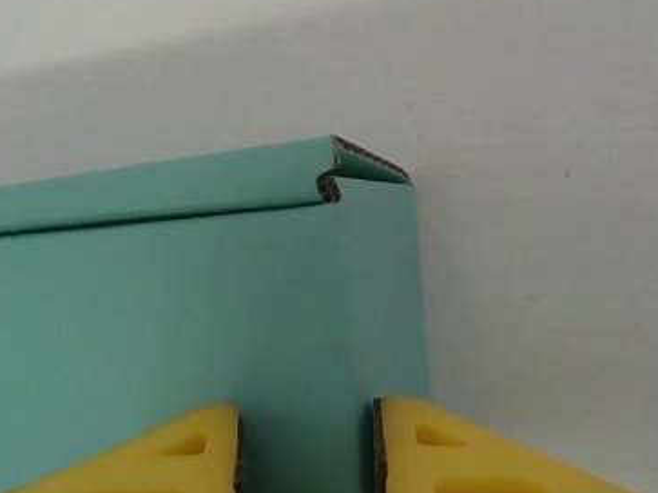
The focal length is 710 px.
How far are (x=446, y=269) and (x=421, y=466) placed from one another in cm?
5.1

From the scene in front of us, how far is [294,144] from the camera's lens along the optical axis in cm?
8.7

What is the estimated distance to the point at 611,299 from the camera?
4.48 inches

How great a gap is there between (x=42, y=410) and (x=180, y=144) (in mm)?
60

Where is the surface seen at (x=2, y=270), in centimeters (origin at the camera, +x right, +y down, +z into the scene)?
(-4.8, 0.4, 10.3)

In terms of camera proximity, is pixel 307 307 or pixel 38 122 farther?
pixel 38 122

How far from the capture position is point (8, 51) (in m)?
0.16

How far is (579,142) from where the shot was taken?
0.12 metres

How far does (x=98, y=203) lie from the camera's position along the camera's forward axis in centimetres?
9.6

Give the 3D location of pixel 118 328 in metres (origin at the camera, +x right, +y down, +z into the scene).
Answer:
(-0.028, 0.011, 0.095)

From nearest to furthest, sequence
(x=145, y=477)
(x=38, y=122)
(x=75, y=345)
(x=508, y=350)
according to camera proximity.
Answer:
1. (x=145, y=477)
2. (x=75, y=345)
3. (x=508, y=350)
4. (x=38, y=122)

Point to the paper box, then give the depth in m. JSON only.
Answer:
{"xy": [111, 359], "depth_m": 0.096}

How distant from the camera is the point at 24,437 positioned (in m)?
0.10

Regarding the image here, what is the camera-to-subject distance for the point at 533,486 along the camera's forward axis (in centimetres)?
7.3

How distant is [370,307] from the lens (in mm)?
92

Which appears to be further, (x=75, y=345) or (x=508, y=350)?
(x=508, y=350)

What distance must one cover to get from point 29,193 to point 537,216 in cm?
7.9
